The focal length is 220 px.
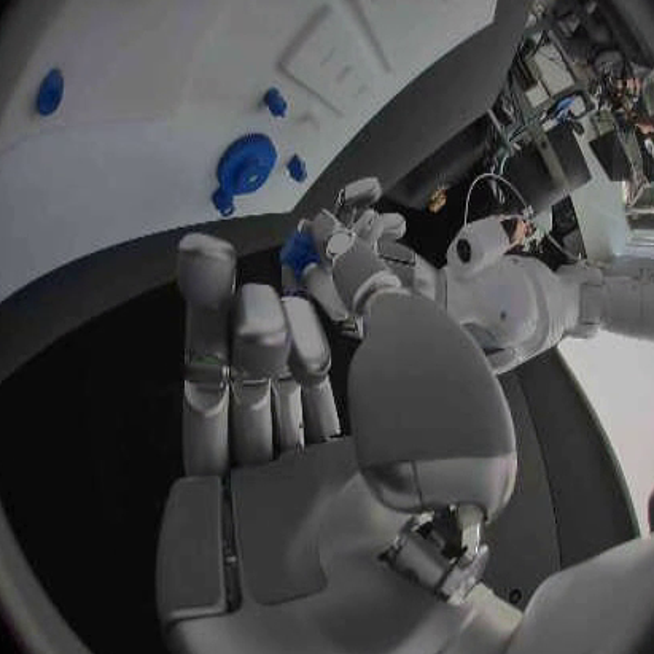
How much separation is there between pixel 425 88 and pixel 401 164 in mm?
270

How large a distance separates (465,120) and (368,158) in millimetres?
326

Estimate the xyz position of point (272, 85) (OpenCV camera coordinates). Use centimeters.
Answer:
(-4.4, -14.7, 12.0)

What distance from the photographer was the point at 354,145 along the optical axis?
28.0 centimetres

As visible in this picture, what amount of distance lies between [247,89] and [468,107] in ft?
1.64

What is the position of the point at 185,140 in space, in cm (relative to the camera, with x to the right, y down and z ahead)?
(-10.7, -10.8, 11.5)

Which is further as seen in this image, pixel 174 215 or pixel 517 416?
pixel 517 416

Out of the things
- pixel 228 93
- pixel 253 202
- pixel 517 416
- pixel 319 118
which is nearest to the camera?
pixel 228 93

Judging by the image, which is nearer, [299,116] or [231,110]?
[231,110]

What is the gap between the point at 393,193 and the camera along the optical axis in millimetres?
1168

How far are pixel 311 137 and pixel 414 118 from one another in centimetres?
22.3

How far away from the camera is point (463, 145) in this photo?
2.907ft

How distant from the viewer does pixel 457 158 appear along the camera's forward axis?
936mm

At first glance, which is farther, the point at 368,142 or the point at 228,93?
the point at 368,142

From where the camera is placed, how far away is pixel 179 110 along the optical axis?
0.300ft

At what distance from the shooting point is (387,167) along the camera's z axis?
1.454 ft

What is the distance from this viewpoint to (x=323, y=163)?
0.893 feet

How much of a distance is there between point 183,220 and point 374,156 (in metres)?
0.34

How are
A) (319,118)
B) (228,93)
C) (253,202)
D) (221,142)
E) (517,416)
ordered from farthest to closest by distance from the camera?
(517,416), (253,202), (319,118), (221,142), (228,93)

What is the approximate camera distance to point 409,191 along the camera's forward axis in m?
1.18

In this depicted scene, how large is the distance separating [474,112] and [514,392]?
2070 mm

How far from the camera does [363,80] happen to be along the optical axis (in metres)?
0.15

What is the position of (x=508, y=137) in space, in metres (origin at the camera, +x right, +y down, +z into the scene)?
(0.887, -0.745, 0.648)
